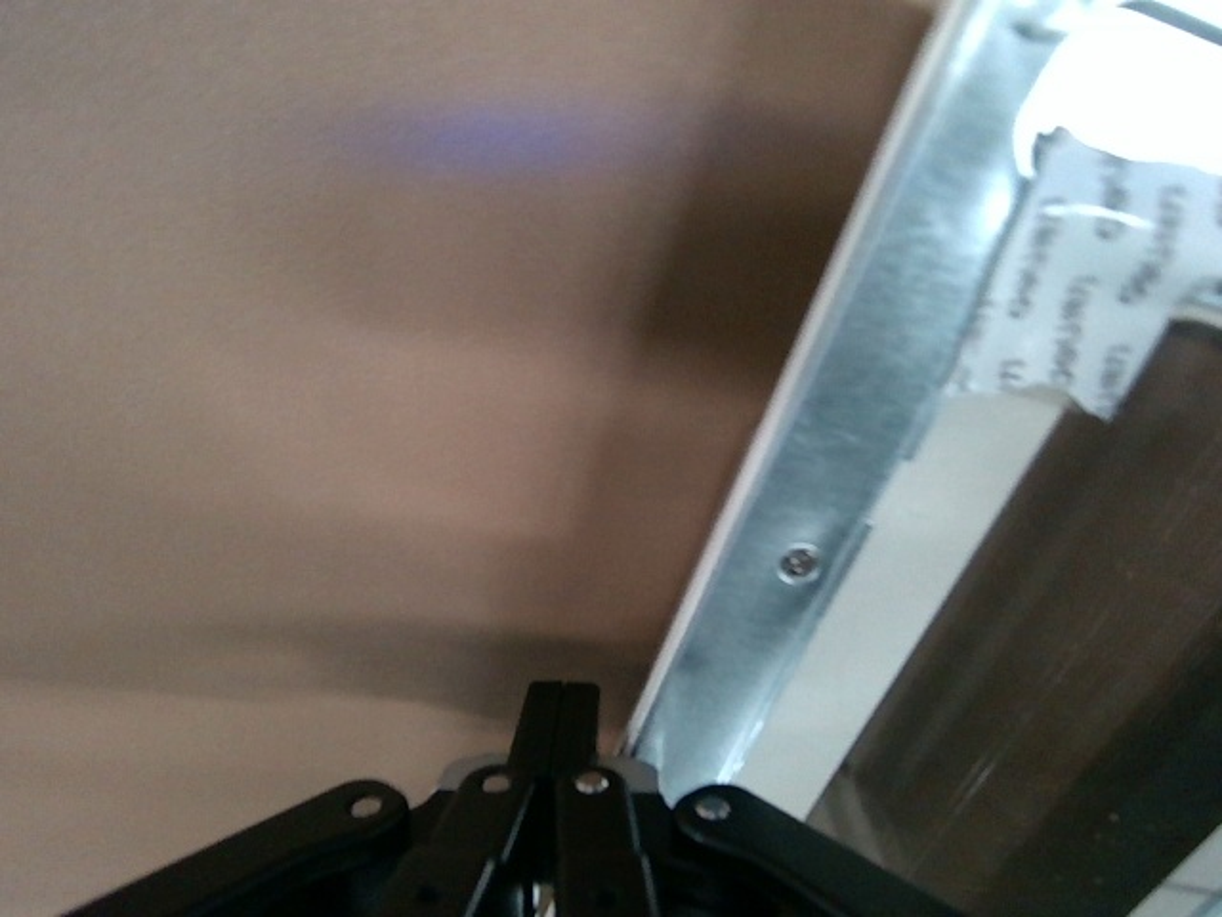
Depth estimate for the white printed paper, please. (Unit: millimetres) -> 98 millimetres
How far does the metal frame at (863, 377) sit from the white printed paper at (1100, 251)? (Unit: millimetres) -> 36 millimetres
